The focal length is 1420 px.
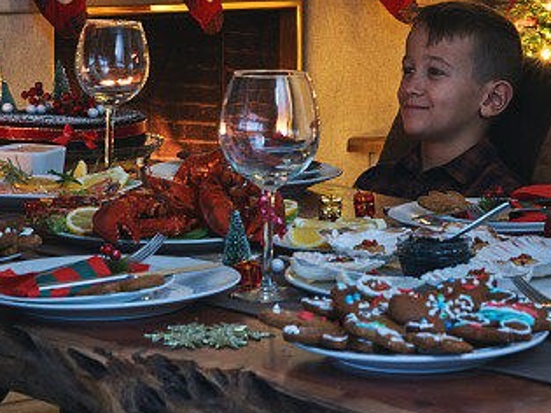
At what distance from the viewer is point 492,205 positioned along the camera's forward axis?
1.71 meters

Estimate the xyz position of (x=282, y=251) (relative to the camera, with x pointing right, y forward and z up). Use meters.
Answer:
(0.01, 1.51, -0.05)

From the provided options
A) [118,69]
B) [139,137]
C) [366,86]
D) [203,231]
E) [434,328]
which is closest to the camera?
[434,328]

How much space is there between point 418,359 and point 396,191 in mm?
1435

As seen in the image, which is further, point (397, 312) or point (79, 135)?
point (79, 135)

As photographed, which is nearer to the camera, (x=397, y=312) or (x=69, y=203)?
(x=397, y=312)

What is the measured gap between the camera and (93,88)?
6.20 ft

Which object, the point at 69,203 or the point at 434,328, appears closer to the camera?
the point at 434,328

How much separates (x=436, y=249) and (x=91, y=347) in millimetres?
351

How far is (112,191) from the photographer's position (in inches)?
70.3

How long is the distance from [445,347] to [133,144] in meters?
1.27

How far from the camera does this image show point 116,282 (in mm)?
1266

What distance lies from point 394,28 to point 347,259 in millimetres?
3723

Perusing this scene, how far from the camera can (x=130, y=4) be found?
4216 mm

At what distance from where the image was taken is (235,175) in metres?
1.58

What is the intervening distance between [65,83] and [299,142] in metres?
2.89

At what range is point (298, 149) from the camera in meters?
1.30

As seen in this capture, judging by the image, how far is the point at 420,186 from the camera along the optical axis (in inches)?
95.3

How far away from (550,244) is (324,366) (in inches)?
15.7

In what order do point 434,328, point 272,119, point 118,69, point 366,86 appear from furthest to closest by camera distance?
1. point 366,86
2. point 118,69
3. point 272,119
4. point 434,328

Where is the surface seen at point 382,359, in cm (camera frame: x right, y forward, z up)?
(8, 102, -11)

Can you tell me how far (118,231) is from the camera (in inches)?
60.3

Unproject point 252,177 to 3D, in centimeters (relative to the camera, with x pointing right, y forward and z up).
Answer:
(-2, 133, 3)
